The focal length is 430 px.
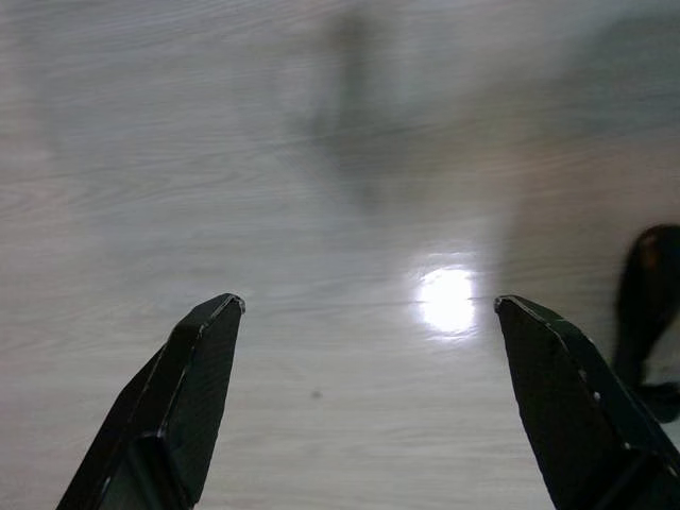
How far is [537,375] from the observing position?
8.8 centimetres

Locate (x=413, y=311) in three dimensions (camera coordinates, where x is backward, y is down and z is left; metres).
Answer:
(-0.443, 0.059, -0.072)

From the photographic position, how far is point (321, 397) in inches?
18.94

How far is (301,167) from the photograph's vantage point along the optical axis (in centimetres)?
43.2

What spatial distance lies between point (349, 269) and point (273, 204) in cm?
10.1

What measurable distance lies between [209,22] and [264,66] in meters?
0.070

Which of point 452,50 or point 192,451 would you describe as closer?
point 192,451

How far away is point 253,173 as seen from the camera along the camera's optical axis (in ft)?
1.448

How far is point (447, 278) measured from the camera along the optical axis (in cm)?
43.1

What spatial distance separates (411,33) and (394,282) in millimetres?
233

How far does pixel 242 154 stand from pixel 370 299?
0.196 meters

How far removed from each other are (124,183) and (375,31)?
1.017ft

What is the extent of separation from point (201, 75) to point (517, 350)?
436 millimetres

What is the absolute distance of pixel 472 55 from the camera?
38.3cm

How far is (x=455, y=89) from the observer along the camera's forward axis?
0.391 m

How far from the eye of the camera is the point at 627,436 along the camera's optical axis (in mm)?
65

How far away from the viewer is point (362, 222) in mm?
432

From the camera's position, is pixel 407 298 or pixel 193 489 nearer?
pixel 193 489

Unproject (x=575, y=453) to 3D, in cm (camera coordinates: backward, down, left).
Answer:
(-7.5, 3.5, -4.0)

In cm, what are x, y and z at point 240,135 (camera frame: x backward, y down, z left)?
(-43.7, -11.9, 10.3)

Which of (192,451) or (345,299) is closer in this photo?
(192,451)
